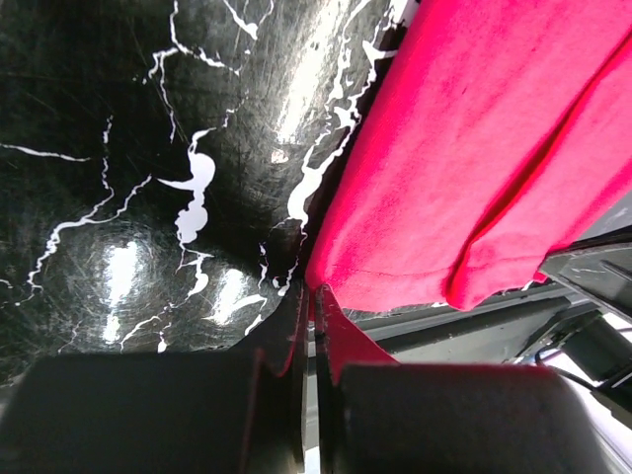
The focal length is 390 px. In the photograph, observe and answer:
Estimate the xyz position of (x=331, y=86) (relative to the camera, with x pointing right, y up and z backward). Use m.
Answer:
(0.003, 0.039, -0.096)

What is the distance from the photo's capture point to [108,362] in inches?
1.31

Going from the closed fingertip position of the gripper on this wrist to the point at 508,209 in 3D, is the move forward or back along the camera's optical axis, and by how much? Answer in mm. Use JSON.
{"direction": "forward", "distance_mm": 23}

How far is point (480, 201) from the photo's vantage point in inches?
6.29

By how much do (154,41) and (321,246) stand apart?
0.078 meters

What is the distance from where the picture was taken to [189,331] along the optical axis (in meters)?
0.137

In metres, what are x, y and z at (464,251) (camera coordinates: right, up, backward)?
(0.069, -0.005, -0.181)

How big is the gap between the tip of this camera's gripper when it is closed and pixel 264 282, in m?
0.021

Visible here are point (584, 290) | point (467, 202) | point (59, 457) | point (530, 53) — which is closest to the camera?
point (59, 457)

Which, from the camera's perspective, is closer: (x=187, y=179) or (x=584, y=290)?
(x=187, y=179)

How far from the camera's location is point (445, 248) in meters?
0.169

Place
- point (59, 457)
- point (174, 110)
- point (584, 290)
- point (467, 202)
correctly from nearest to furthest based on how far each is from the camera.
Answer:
point (59, 457) → point (174, 110) → point (467, 202) → point (584, 290)

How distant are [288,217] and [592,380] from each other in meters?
0.499

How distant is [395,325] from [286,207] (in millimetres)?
148

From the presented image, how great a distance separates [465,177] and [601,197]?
0.135 meters

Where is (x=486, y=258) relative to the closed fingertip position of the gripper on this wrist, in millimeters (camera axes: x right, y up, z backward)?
(88, 10, -46)

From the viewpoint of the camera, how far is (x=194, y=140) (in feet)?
0.292

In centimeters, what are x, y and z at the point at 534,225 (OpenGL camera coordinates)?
(11.6, 0.8, -20.4)

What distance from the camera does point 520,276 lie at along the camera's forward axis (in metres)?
0.236

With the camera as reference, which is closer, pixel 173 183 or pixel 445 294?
pixel 173 183

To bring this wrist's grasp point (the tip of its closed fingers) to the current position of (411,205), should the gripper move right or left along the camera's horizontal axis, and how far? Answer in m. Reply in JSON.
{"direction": "right", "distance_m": 0.035}

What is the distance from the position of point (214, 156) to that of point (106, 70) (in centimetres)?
2.9

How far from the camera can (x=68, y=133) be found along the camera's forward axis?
75mm

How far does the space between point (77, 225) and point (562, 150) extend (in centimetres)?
17.7

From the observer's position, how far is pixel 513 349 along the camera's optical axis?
1.392 ft

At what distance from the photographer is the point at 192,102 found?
0.272ft

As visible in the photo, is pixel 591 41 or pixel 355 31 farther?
pixel 591 41
